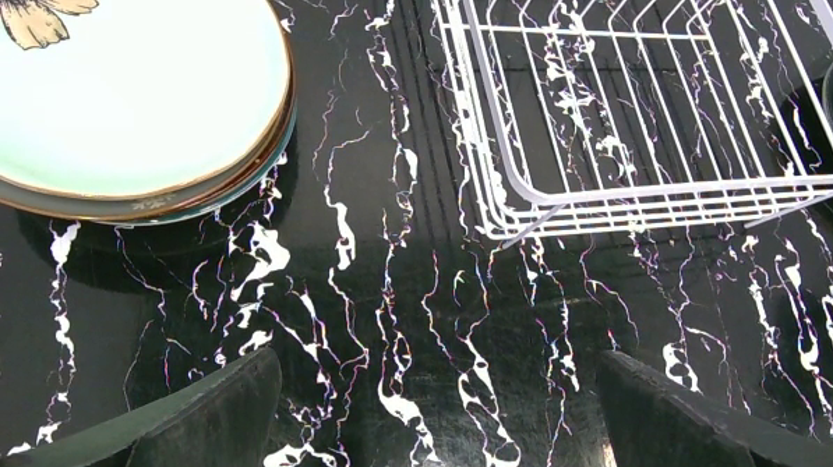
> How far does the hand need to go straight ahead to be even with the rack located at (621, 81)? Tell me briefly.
About 39.9 cm.
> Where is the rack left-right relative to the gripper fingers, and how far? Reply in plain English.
16.2 cm to the right to line up with the rack.
